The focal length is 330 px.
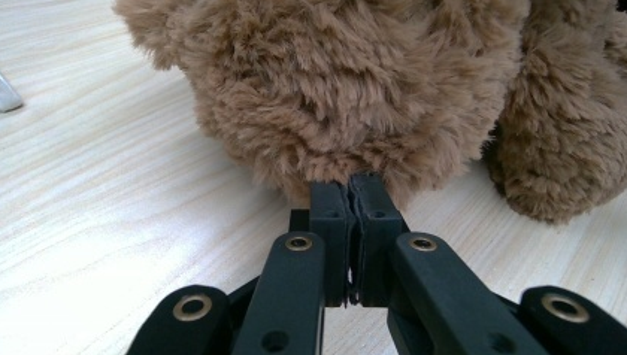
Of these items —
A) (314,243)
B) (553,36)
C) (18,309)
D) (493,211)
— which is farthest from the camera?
(493,211)

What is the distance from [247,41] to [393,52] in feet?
0.154

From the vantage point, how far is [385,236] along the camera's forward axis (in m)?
0.078

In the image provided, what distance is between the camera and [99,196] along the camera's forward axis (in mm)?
154

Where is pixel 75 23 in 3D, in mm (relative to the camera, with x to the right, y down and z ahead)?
(-184, -119, 249)

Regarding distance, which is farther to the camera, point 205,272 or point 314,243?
point 205,272

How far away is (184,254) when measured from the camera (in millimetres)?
140

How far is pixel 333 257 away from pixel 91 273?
0.109m

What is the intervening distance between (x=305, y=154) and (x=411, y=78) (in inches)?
1.72

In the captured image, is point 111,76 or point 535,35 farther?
point 111,76

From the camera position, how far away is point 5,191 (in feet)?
0.491

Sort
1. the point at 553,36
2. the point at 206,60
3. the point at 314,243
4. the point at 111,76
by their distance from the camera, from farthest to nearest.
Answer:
1. the point at 111,76
2. the point at 553,36
3. the point at 206,60
4. the point at 314,243

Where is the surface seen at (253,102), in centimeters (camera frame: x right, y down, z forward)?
(-2.0, -2.4, 10.5)

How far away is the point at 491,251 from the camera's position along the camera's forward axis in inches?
6.24

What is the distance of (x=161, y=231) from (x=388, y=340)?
108 mm

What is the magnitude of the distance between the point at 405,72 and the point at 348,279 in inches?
2.69

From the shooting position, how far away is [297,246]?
0.072m

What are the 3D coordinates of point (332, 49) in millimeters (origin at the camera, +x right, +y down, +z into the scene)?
(6, -40, 101)

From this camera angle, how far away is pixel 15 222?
0.461 ft

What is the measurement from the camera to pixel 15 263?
0.130 m

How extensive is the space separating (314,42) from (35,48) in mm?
232

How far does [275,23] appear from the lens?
0.328ft

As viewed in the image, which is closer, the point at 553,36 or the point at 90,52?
the point at 553,36
